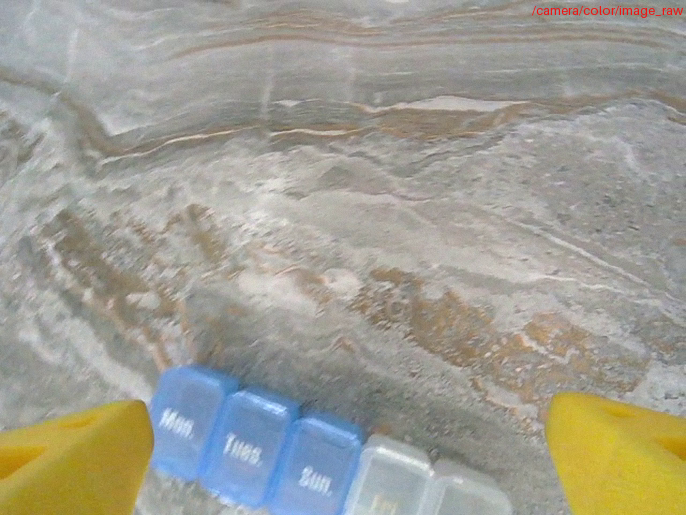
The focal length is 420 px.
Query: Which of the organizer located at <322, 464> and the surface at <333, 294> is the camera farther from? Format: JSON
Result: {"estimate": "surface at <333, 294>"}
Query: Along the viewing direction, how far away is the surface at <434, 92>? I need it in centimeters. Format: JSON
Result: {"estimate_cm": 19.1}
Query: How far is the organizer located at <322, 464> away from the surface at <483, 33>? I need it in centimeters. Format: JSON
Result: {"estimate_cm": 19.8}
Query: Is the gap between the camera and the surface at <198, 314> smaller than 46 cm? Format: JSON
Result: {"estimate": true}
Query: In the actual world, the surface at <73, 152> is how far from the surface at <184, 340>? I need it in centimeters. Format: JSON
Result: {"estimate_cm": 11.1}
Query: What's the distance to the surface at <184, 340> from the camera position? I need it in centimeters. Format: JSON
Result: {"estimate_cm": 19.1}
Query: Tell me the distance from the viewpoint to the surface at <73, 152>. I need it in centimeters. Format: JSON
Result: {"estimate_cm": 20.7}
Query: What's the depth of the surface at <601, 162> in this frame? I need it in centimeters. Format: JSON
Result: {"estimate_cm": 18.0}
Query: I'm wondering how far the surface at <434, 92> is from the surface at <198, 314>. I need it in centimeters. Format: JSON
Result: {"estimate_cm": 14.8}
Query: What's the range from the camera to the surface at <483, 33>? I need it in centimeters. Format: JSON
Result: {"estimate_cm": 19.1}
